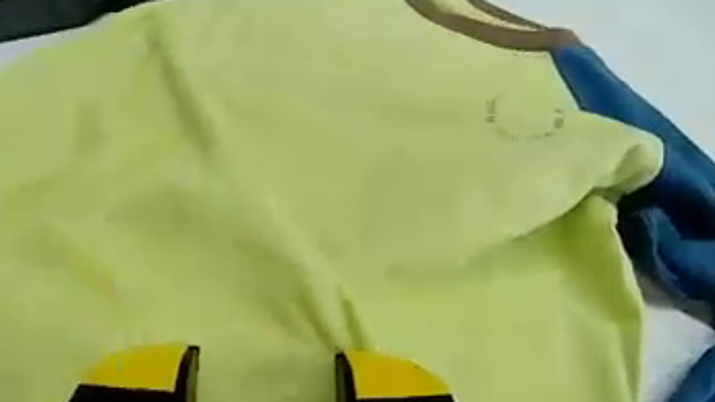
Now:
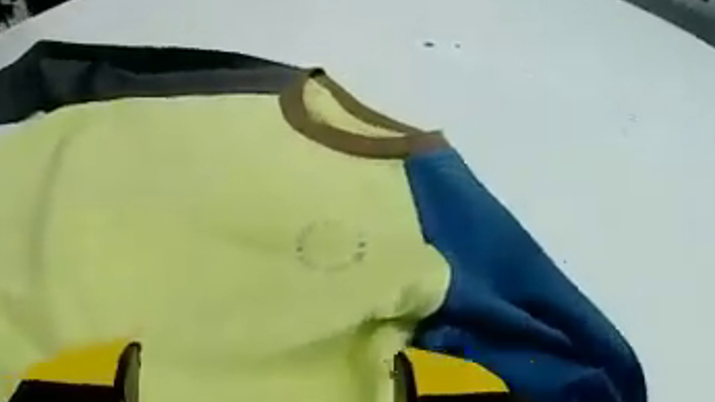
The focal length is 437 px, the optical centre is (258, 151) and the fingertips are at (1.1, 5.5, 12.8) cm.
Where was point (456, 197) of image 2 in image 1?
[614, 89]
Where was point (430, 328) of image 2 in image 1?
[634, 207]
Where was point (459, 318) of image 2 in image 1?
[666, 195]
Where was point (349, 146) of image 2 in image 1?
[487, 36]
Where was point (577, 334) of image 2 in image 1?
out of view
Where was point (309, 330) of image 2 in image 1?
[523, 210]
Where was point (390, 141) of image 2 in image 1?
[529, 34]
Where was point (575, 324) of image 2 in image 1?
out of view
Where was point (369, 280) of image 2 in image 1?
[577, 154]
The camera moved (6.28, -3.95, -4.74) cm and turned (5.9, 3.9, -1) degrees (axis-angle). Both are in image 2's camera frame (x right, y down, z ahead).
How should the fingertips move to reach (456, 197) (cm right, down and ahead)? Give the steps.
Same point in image 1: (614, 89)
Lens distortion: too large to triangulate
Depth ≈ 24.7 cm
Right of the camera ≈ 12.2 cm
Down from the camera ≈ 2.8 cm
Offset = (right, down, depth) − fingertips = (12.2, 2.8, 24.7) − (1.1, 5.5, 12.8) = (11.1, -2.7, 11.9) cm
Would closing now pinch that exact spot? no
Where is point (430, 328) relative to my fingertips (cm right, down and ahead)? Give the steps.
Same point in image 1: (634, 207)
Lens distortion: too large to triangulate
Depth ≈ 17.1 cm
Right of the camera ≈ 7.6 cm
Down from the camera ≈ 7.8 cm
Offset = (right, down, depth) − fingertips = (7.6, 7.8, 17.1) − (1.1, 5.5, 12.8) = (6.5, 2.3, 4.3) cm
Would closing now pinch that exact spot? no
